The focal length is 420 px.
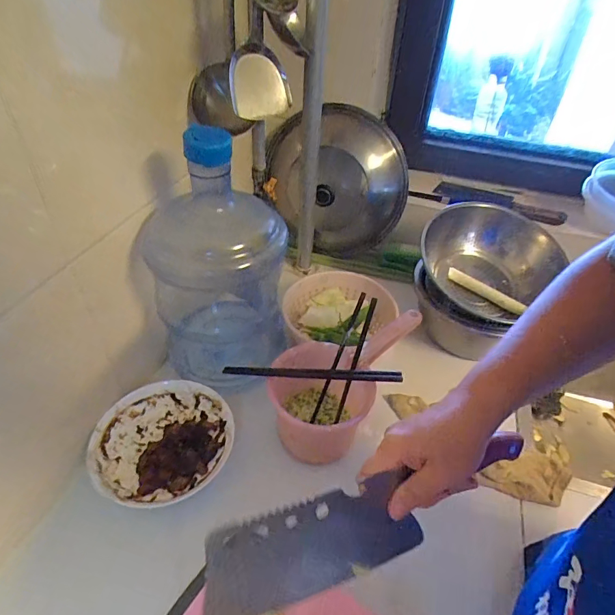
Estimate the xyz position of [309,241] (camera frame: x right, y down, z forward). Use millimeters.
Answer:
(4, -147, 924)

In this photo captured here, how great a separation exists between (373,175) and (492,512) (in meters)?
0.659

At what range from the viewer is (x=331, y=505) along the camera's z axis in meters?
0.318

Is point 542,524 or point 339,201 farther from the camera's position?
point 339,201

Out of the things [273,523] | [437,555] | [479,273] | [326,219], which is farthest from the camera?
[326,219]

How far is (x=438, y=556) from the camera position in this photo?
1.783 ft

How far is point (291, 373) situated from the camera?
22.25 inches

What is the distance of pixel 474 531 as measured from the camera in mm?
561

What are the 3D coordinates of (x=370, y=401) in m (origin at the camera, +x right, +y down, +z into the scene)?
(0.090, 0.136, 0.600)

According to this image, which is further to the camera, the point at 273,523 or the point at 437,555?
the point at 437,555

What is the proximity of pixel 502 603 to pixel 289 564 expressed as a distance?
0.371 m

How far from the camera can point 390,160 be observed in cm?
88.9

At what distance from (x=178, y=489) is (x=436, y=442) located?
1.269 ft

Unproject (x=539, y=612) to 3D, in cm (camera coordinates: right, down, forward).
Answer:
(17.4, 22.9, 31.2)

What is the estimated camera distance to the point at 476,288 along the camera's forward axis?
77.4cm

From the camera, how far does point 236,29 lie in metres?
0.574

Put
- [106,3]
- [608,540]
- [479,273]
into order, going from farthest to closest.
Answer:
[479,273] → [106,3] → [608,540]

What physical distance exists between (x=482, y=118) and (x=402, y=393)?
0.936 metres

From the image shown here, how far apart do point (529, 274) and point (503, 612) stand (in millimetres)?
506

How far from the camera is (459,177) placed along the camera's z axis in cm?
98.5

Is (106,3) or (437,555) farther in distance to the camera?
(106,3)

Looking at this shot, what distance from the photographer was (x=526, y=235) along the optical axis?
2.511 ft

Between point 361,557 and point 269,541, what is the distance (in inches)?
3.24
